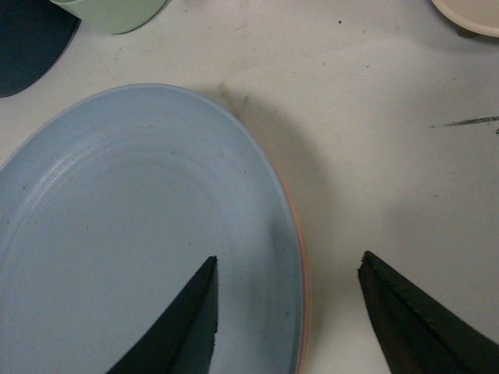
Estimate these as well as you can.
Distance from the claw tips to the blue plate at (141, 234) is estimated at 0.11 meters.
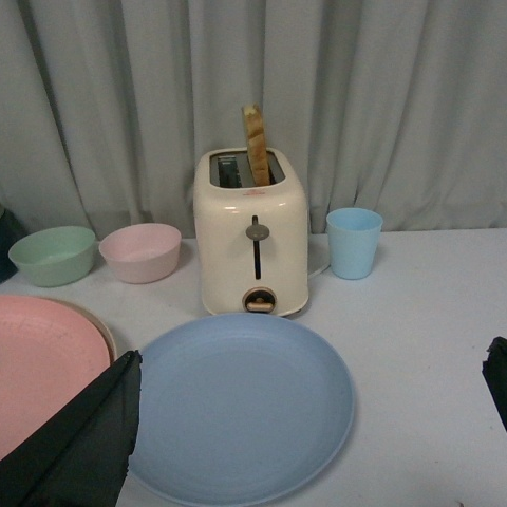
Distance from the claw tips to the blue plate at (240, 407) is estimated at 0.33 meters.
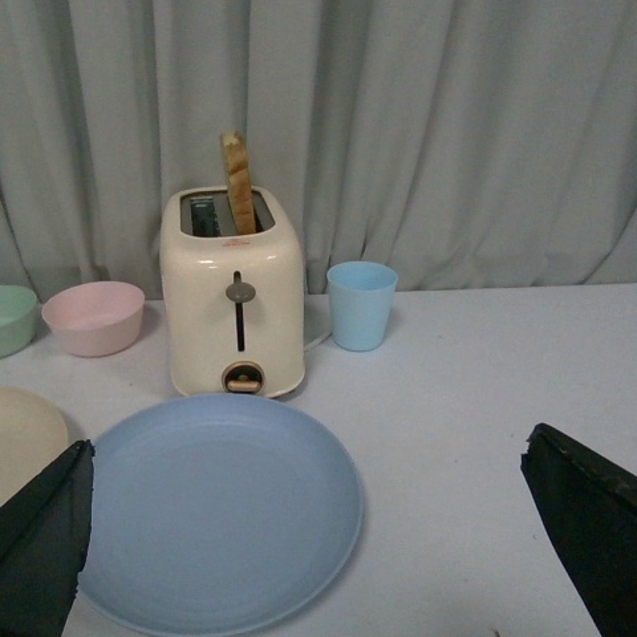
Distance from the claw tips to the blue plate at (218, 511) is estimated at 0.33 meters.
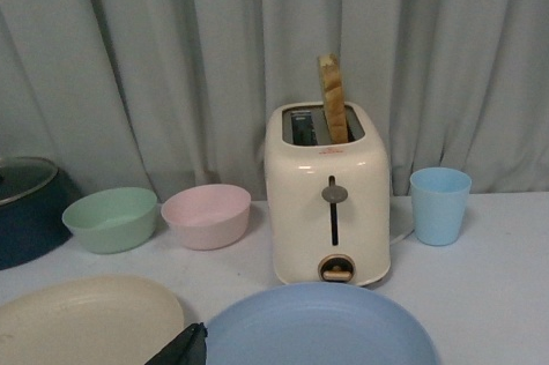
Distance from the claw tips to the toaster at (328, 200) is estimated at 0.34 meters.
